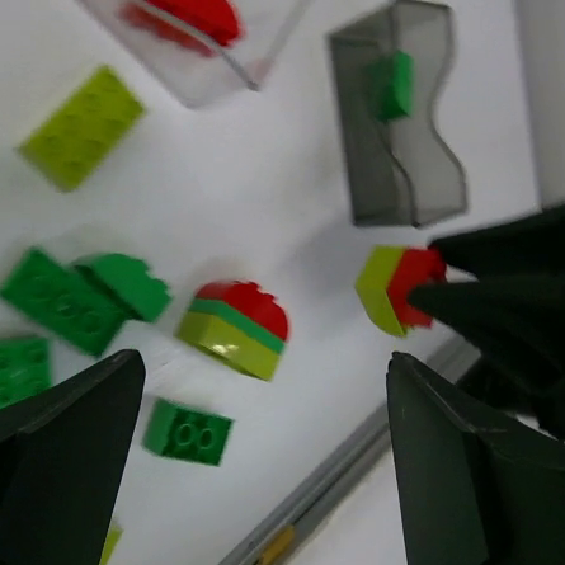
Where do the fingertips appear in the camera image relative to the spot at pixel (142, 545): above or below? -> above
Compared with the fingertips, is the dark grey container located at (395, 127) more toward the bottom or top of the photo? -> top
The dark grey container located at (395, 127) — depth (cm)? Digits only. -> 44.2
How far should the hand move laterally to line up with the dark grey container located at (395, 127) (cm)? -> 11.1 right
